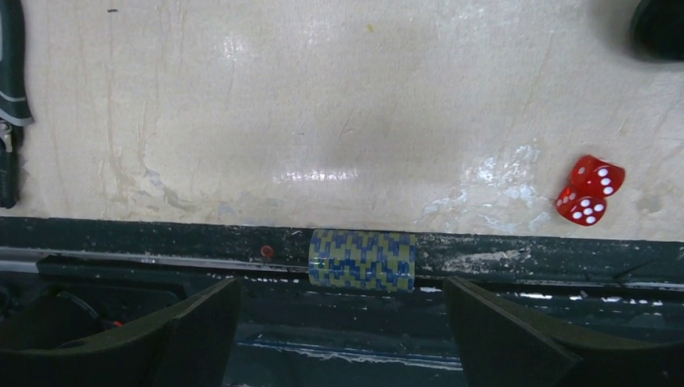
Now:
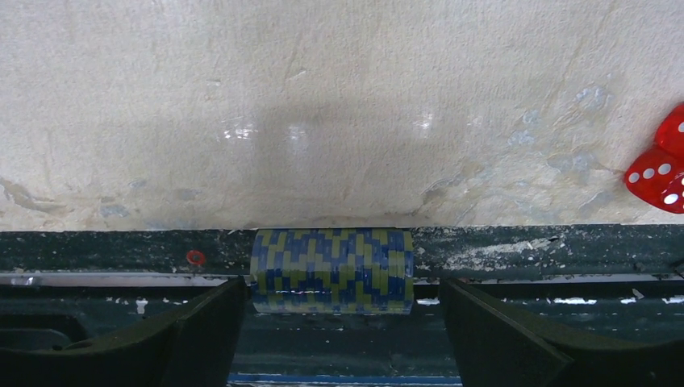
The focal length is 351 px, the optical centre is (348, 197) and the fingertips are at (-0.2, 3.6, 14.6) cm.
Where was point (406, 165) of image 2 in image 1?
[412, 189]
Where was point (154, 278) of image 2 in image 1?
[236, 265]
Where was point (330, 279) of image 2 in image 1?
[360, 260]
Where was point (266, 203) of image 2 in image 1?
[322, 210]
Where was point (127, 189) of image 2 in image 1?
[237, 197]
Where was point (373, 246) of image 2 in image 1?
[389, 241]
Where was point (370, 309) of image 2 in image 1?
[385, 283]
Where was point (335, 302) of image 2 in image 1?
[362, 277]
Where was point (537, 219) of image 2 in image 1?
[501, 230]
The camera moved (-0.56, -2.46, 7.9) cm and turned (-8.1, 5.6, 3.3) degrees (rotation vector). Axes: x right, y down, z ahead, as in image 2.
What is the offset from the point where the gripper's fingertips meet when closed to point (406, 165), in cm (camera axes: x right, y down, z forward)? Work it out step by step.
Match in image 1: (412, 189)
Lens distortion: small
With the camera's turn undone = (412, 189) rotated by (8.1, -5.6, -3.3) degrees = (376, 137)
Parallax in x = 376 - 406 = -30 px
Pixels from centre = 376 - 348 = 28 px
Depth = (focal length × move right - pixels from centre × move ahead) / parallax = (351 × (-0.56) - 28 × 7.9) / (-30) = (-196.56 - 221.2) / (-30) = -417.76 / (-30) = 13.9 cm
Right of the camera = (x - centre x) × depth / focal length = (406 - 348) × 13.9 / 351 = 2.3 cm
Down from the camera = (y - centre y) × depth / focal length = (165 - 197) × 13.9 / 351 = -1.3 cm
From the fingertips = (right, down, depth) - fingertips = (2.3, -1.3, 13.9) - (-0.2, 3.6, 14.6) = (2.5, -4.9, -0.7) cm
Is that point where the fingertips would close? no
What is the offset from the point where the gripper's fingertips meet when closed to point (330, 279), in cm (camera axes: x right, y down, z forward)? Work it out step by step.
Match in image 1: (360, 260)
Lens distortion: small
With the camera's turn undone = (360, 260) rotated by (8.1, -5.6, -3.3) degrees = (328, 210)
Parallax in y = 210 - 279 = -69 px
Pixels from centre = 210 - 197 = 13 px
Depth = (focal length × move down - pixels from centre × move ahead) / parallax = (351 × (-2.46) - 13 × 7.9) / (-69) = (-863.46 - 102.7) / (-69) = -966.16 / (-69) = 14.0 cm
Right of the camera = (x - centre x) × depth / focal length = (330 - 348) × 14.0 / 351 = -0.7 cm
Down from the camera = (y - centre y) × depth / focal length = (279 - 197) × 14.0 / 351 = 3.3 cm
From the fingertips = (right, down, depth) - fingertips = (-0.7, 3.3, 14.0) - (-0.2, 3.6, 14.6) = (-0.5, -0.3, -0.6) cm
Is that point where the fingertips would close? yes
